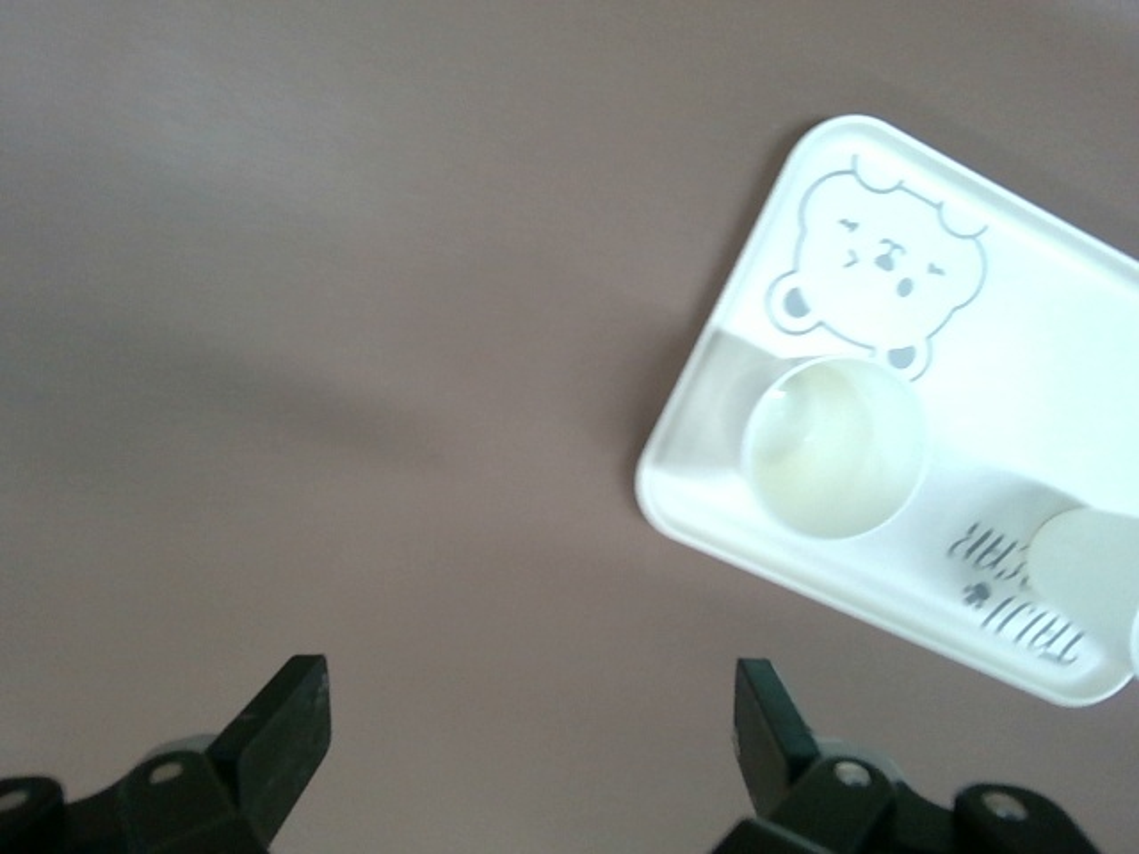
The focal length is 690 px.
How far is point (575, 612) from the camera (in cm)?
36.9
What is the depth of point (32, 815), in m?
0.095
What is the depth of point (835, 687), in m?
0.387
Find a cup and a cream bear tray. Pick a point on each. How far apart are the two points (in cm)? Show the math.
Cup: pixel (837, 435), depth ≈ 35.0 cm
Cream bear tray: pixel (892, 257), depth ≈ 34.0 cm
Difference in the image plane ≈ 9.1 cm
Depth difference = 35.0 - 34.0 = 1.0 cm
Distance = sqrt(difference in the image plane^2 + depth difference^2) = sqrt(9.1^2 + 1.0^2) = 9.2 cm
